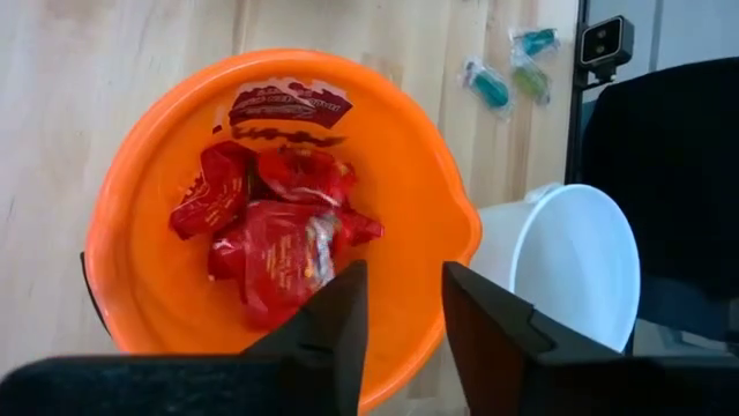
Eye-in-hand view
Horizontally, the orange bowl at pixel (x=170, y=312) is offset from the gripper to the left.
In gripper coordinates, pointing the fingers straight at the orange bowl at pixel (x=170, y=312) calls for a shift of 0.103 m left and 0.046 m down.
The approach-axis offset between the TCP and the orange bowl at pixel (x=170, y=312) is 0.046 m.
